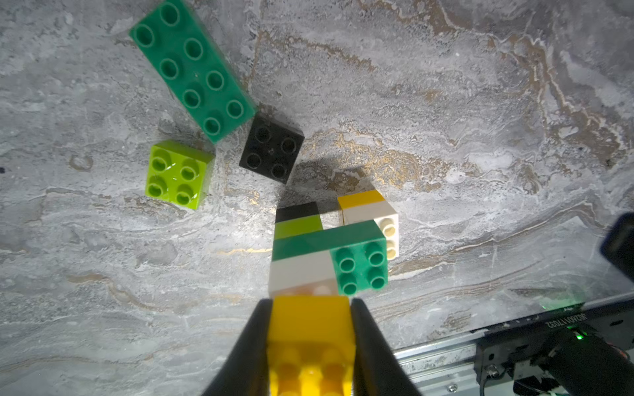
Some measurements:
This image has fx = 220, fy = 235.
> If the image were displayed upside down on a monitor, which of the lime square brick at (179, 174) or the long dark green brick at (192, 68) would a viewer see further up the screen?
the lime square brick
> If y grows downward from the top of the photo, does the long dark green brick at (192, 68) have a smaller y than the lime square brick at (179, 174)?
yes
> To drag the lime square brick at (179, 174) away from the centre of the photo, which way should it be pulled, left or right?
left
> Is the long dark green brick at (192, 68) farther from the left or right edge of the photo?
right
